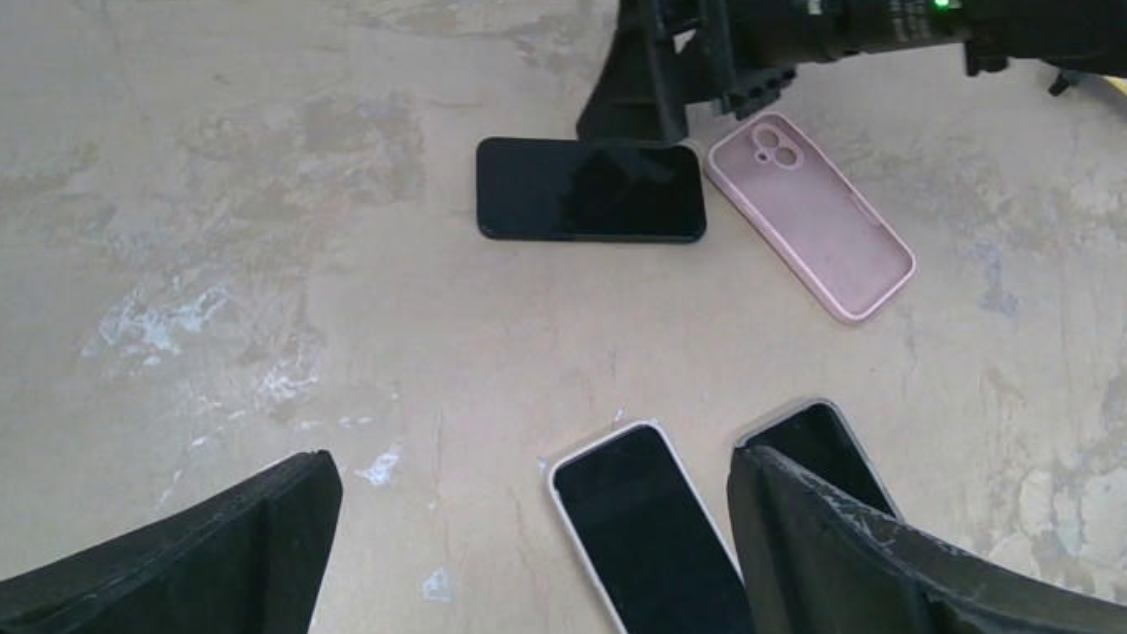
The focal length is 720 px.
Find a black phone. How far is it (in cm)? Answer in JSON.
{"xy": [809, 431], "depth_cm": 42.8}
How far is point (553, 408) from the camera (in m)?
0.41
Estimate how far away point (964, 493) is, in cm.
44.4
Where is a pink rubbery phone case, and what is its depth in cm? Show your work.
Location: (771, 170)
Endpoints: (737, 132), (886, 300)
Size in pixels = sqrt((886 - 737)^2 + (300 - 132)^2) = 225 px
Actual size: about 15.4 cm
Distance from the camera = focal length * actual size / size in pixels = 720 * 15.4 / 225 = 49.3 cm
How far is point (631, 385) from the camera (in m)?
0.43
